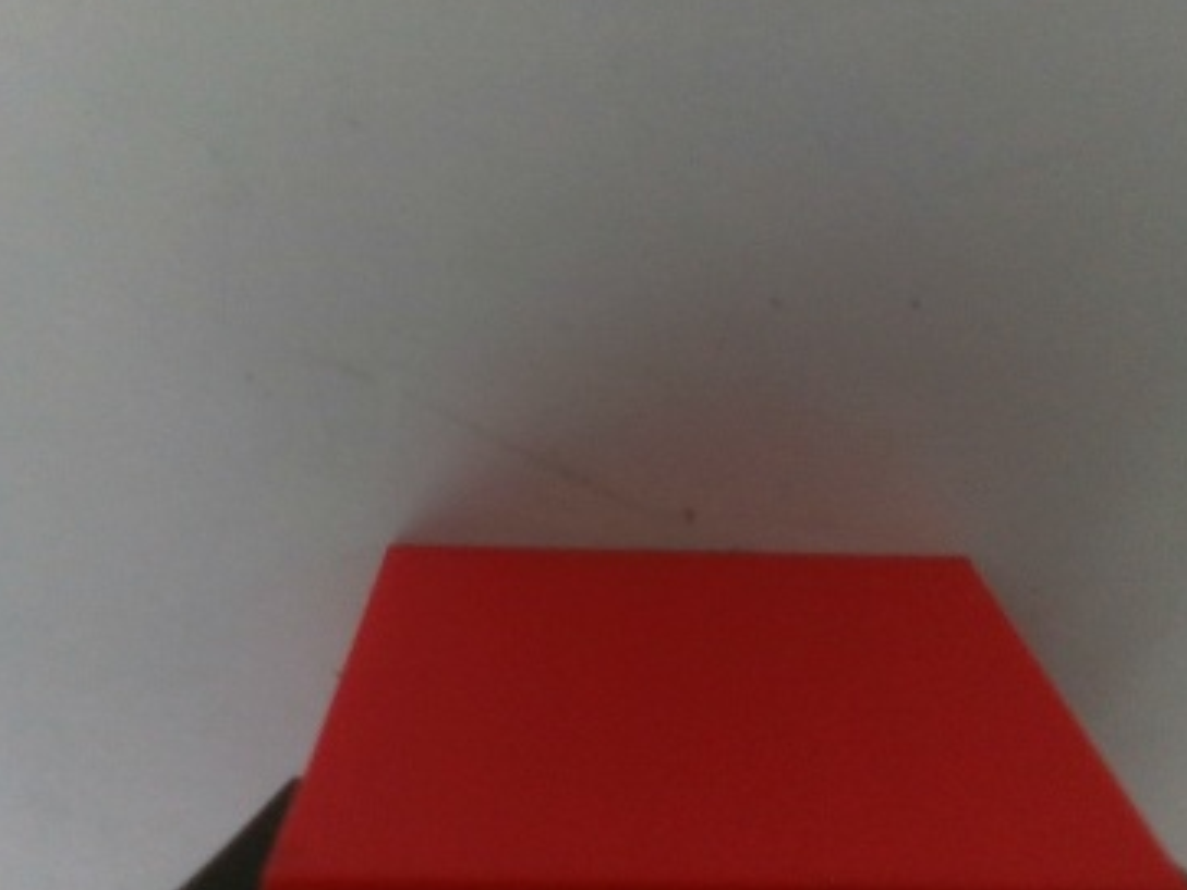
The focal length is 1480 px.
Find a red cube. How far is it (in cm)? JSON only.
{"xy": [717, 836], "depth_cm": 8.6}
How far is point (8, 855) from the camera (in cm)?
14.1
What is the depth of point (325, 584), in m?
0.132
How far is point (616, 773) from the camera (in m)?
0.093
